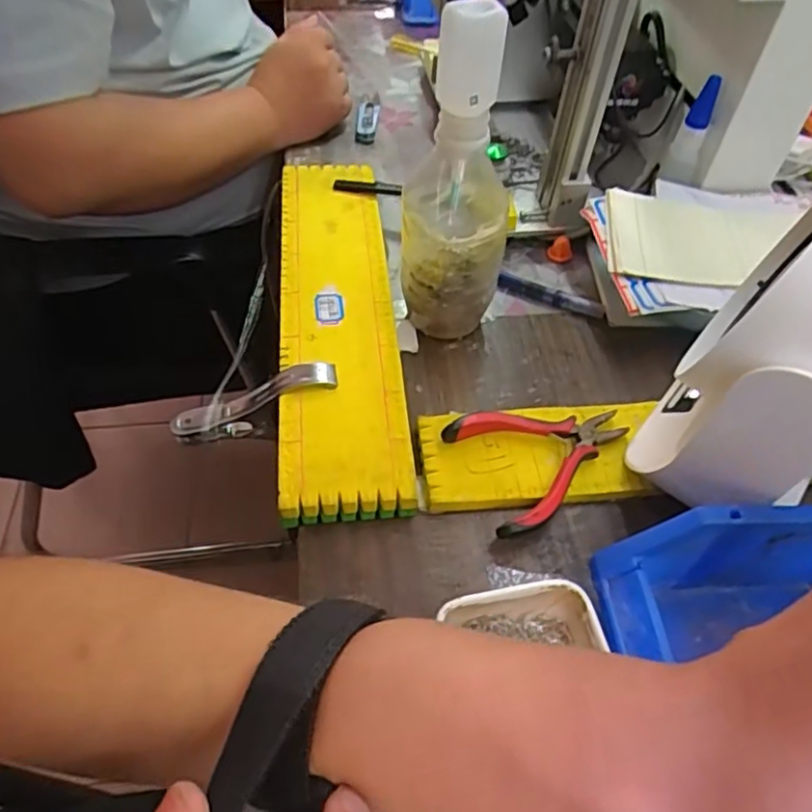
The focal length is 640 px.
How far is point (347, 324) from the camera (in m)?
0.467
